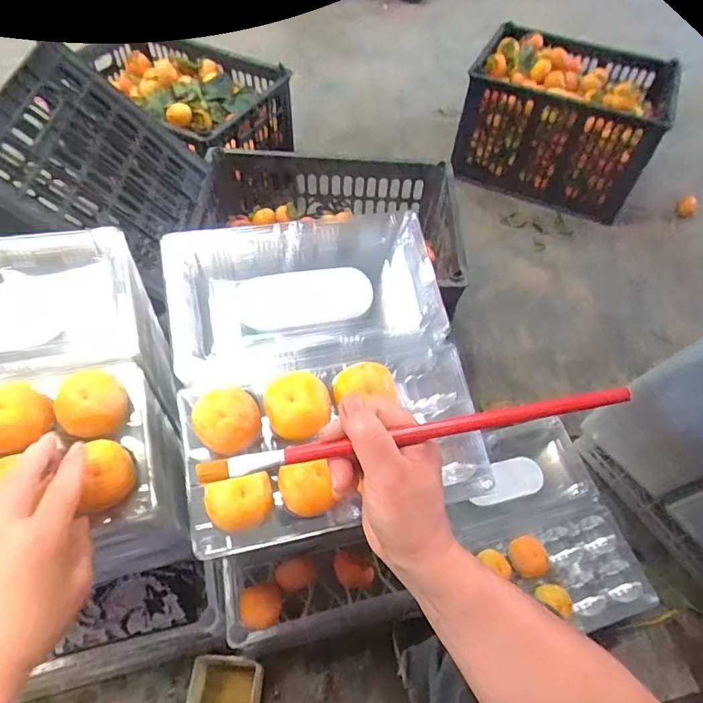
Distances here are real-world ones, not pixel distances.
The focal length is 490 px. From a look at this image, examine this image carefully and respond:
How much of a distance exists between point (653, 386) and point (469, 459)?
322 mm

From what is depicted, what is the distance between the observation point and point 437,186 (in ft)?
3.191

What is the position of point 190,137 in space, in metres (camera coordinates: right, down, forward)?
(-0.334, -0.443, 1.005)

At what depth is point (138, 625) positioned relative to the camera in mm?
595

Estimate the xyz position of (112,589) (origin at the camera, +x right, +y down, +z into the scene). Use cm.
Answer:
(-30.6, 30.4, 62.1)

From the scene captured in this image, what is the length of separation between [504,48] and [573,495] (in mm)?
1133

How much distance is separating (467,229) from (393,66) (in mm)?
781

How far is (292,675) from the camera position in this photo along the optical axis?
711 mm

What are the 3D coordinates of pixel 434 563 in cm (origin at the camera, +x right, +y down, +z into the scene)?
(5.1, 12.9, 29.7)

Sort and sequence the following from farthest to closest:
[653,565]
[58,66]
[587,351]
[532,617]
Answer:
[587,351], [653,565], [58,66], [532,617]

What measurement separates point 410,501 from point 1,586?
0.251m

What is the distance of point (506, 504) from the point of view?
86.9cm

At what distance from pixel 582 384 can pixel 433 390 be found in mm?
707

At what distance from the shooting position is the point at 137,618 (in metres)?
0.599

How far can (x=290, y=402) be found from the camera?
40.0 centimetres

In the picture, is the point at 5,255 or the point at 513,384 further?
the point at 513,384

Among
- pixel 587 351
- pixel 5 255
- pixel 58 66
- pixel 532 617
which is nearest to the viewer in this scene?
pixel 532 617

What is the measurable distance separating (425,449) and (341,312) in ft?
0.782

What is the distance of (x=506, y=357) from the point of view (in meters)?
1.043

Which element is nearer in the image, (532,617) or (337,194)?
(532,617)

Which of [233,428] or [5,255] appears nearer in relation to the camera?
[233,428]

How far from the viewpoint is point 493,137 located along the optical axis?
127.1cm

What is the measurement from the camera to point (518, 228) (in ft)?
4.271
